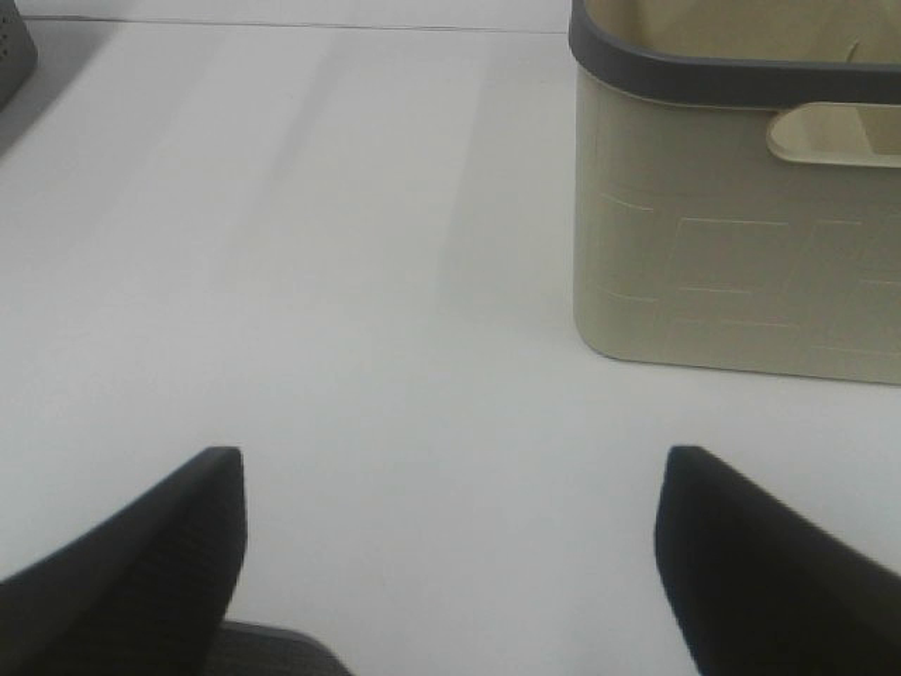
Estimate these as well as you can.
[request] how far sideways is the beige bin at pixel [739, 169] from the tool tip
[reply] Right by 0.125 m
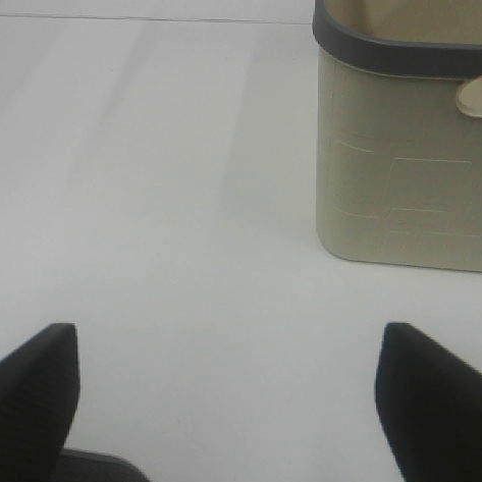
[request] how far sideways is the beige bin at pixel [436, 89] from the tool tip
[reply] Right by 0.117 m
